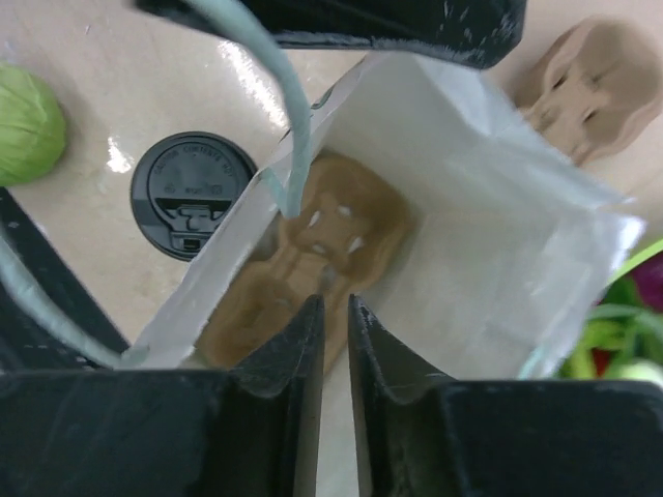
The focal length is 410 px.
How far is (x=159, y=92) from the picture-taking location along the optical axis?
0.374 meters

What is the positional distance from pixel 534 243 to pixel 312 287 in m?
0.195

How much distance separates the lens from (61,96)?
36.5 cm

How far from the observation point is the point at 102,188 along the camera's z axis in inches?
14.73

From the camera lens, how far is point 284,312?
1.224 ft

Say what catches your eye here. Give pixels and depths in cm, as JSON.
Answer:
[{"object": "cardboard cup carrier", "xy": [311, 264], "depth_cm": 34.3}, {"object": "bag", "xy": [487, 259], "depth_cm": 22.4}]

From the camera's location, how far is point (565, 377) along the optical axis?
37.8cm

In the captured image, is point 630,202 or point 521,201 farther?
point 630,202

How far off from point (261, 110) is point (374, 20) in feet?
1.065

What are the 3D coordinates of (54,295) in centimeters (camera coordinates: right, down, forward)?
(-26.6, 3.8, 37.6)

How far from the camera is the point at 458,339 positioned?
214 mm

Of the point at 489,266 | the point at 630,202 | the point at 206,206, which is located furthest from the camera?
the point at 630,202

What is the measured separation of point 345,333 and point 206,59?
0.282 meters

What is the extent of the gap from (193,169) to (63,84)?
0.676ft

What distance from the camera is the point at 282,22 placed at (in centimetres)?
7.4

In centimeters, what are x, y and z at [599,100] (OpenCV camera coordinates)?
(24.9, -14.8, 38.6)

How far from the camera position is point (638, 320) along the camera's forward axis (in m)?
0.342

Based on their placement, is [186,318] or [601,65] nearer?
[186,318]
